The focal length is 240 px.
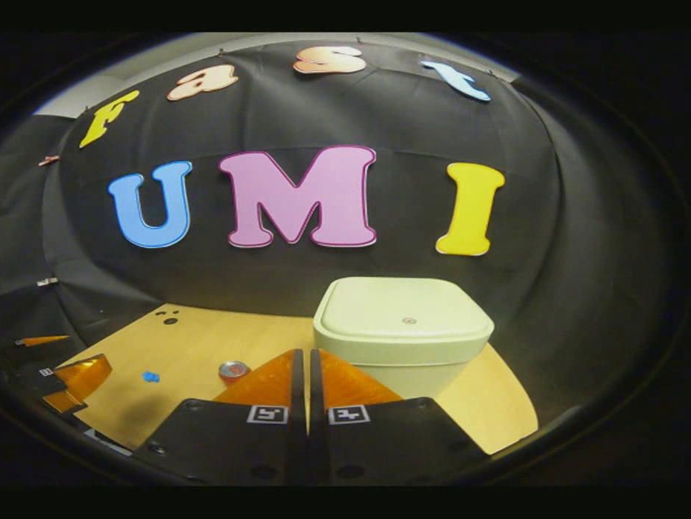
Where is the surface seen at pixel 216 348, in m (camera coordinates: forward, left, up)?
(0.560, 0.367, -0.297)

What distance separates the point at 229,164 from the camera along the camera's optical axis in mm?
469

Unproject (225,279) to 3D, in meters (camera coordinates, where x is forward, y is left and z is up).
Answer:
(0.647, 0.367, -0.068)

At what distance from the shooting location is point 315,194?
1.697 ft

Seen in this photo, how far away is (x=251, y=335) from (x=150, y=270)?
448 mm

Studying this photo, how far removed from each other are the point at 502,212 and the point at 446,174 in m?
0.22

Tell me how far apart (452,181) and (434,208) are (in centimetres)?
9.5

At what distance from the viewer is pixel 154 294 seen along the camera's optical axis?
2.229ft

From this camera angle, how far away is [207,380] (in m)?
0.41

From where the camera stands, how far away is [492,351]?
545 millimetres

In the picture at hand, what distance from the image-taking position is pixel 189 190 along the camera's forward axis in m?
0.49

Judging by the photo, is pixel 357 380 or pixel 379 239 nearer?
pixel 357 380

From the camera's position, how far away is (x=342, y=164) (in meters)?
0.49

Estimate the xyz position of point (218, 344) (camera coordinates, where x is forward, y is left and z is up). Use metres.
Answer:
(0.579, 0.369, -0.290)

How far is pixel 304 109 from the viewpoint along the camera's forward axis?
429mm

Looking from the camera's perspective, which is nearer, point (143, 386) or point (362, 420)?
point (362, 420)

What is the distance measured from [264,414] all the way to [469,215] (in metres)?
0.63

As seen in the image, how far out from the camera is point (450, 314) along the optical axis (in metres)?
0.27

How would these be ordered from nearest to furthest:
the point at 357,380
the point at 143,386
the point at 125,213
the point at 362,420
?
the point at 362,420, the point at 357,380, the point at 143,386, the point at 125,213

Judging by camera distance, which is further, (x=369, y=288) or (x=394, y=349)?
(x=369, y=288)

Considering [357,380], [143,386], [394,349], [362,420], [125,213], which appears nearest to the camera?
[362,420]

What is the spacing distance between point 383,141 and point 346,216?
8.86 inches

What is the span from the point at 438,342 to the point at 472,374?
0.40 meters
